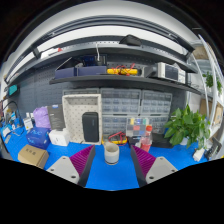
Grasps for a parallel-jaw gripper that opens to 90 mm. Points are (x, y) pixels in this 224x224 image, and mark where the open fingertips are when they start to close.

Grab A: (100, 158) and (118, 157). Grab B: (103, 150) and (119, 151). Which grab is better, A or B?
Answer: B

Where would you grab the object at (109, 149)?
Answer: [[103, 150], [119, 151]]

